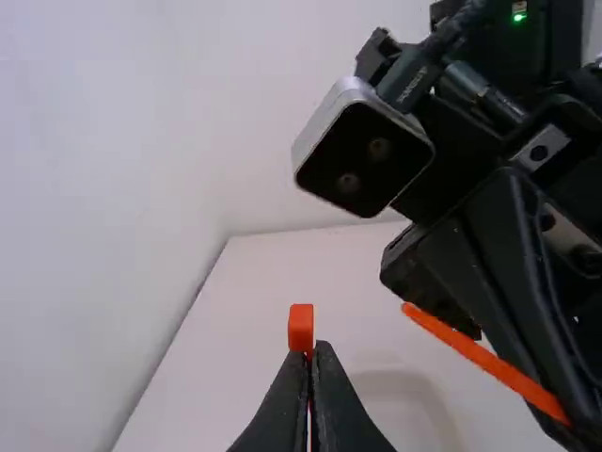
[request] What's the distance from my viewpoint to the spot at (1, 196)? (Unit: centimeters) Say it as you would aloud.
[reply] Thirty-five centimetres.
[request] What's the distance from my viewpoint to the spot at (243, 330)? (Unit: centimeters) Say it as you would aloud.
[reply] Sixty centimetres.
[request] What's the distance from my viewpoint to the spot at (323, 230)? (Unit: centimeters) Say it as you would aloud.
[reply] Ninety-two centimetres.
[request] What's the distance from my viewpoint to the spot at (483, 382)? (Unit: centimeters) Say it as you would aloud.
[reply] Forty-five centimetres.
